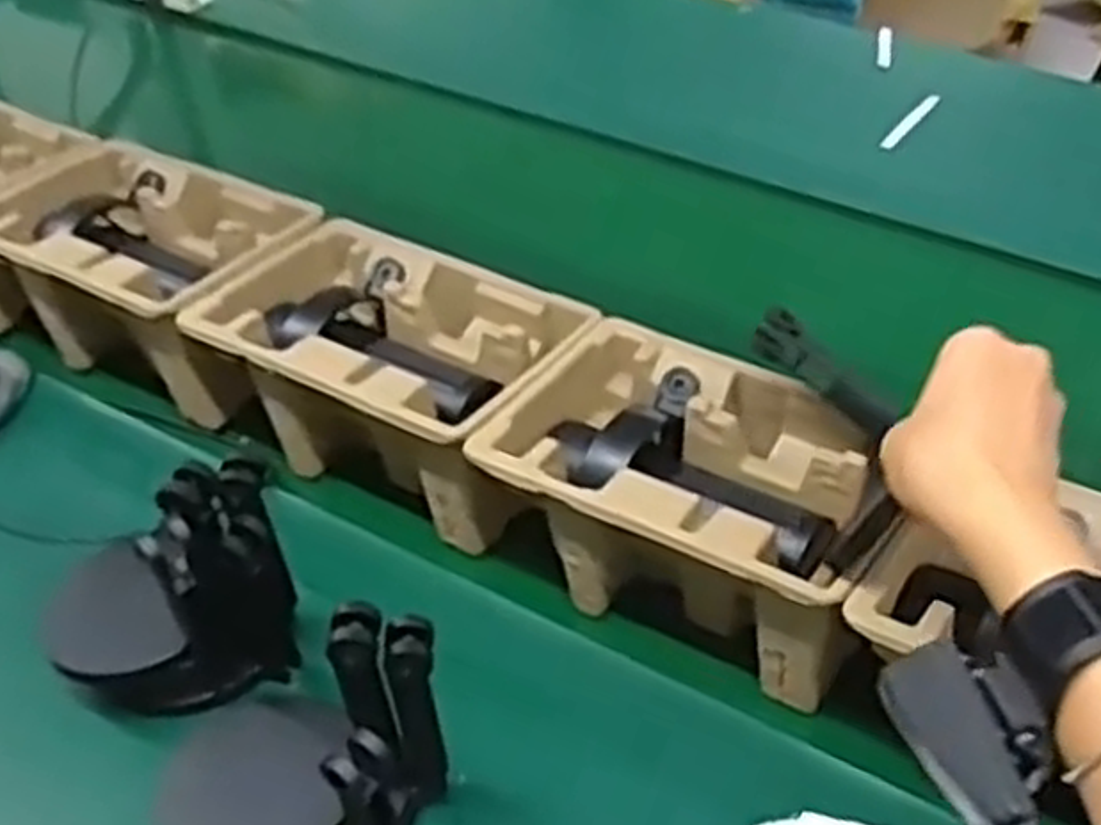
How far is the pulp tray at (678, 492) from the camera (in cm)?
71.7
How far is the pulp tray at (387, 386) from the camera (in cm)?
80.1
